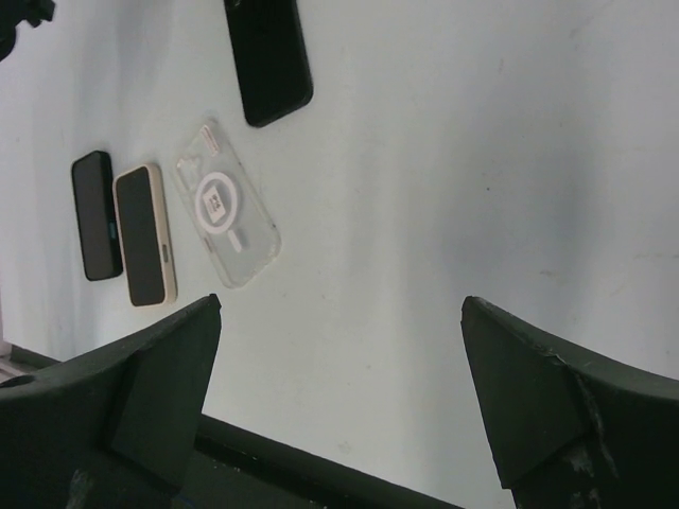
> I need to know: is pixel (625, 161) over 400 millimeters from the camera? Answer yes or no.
No
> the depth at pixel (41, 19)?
Approximately 328 millimeters
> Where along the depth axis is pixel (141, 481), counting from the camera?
Approximately 92 millimeters
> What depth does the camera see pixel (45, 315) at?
Approximately 609 millimeters
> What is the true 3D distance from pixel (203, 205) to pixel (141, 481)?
Approximately 323 millimeters
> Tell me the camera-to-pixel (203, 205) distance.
Approximately 387 millimeters
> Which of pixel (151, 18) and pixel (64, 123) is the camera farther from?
Pixel (64, 123)
